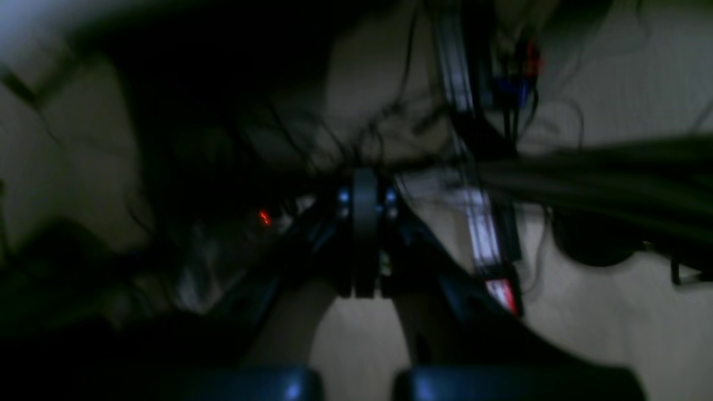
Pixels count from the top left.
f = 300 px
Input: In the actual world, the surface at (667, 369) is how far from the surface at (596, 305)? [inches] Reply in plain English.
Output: Taking depth into account, the surface at (667, 369) and the surface at (596, 305) are 3.3 inches apart.
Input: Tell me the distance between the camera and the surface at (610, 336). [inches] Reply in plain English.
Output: The range from the camera to the surface at (610, 336) is 10.5 inches.
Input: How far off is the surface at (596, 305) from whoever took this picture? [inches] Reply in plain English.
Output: The estimated depth of the surface at (596, 305) from the camera is 10.5 inches.
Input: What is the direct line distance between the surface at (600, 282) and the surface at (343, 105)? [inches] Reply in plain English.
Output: The distance of the surface at (600, 282) from the surface at (343, 105) is about 10.6 inches.
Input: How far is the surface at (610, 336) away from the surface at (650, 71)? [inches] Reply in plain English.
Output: The real-world distance between the surface at (610, 336) and the surface at (650, 71) is approximately 8.9 inches.
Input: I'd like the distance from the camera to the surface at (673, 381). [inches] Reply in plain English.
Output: The surface at (673, 381) is at a depth of 10.3 inches.
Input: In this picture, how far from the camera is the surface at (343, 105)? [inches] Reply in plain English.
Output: The camera sees the surface at (343, 105) at a depth of 9.8 inches.
